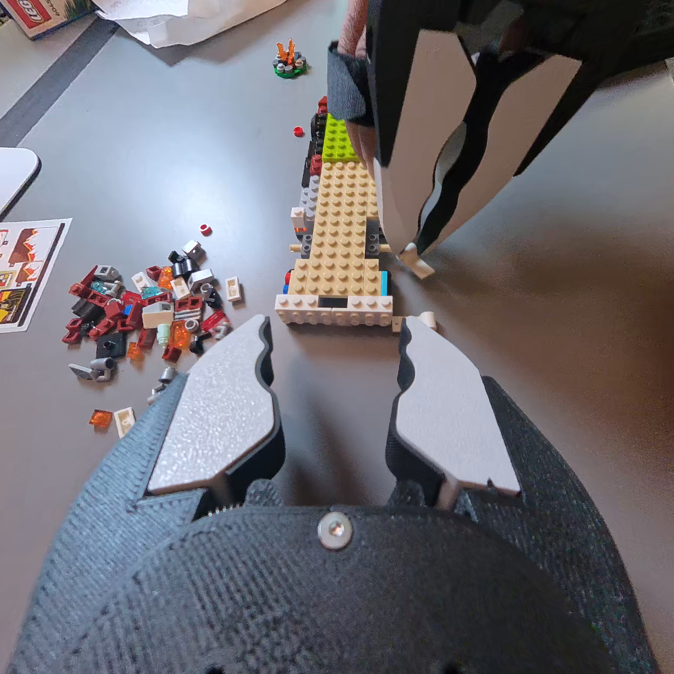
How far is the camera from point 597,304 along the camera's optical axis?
16.0 centimetres

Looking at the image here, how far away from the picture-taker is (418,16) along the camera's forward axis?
0.283ft

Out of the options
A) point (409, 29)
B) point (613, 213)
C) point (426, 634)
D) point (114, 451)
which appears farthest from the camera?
point (613, 213)

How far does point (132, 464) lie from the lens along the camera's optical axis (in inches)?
2.51

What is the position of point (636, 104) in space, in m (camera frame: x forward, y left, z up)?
(0.217, -0.229, 0.178)

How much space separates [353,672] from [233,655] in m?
0.016

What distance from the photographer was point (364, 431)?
146mm

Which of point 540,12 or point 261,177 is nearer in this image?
point 540,12

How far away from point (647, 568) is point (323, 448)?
141 millimetres

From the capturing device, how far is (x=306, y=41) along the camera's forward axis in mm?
296

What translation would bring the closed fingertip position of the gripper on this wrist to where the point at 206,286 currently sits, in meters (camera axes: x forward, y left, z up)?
(0.040, 0.085, 0.024)

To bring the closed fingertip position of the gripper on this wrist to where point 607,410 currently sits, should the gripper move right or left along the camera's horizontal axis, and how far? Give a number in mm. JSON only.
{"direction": "right", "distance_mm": 133}

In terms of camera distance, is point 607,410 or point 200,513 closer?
point 200,513

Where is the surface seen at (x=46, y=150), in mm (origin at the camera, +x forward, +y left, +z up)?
(264, 271, 174)

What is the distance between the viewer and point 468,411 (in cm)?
7.9

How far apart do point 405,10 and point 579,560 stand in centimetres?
14.3

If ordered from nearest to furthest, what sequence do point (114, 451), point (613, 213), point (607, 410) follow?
point (114, 451) < point (607, 410) < point (613, 213)

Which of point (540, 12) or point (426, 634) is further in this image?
point (540, 12)

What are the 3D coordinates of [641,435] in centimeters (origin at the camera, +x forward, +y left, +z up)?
(13.3, -14.3, -4.7)

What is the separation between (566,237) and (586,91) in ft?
0.293

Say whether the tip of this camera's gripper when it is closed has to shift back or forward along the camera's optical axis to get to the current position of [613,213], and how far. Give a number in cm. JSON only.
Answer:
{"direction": "forward", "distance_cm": 3.7}

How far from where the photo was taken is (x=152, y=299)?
0.604 feet

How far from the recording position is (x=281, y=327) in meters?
0.173

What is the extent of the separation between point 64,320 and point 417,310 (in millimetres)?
231

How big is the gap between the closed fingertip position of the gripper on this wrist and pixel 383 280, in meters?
0.036

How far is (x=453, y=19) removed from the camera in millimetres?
88

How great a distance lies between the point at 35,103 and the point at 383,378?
17.94 inches
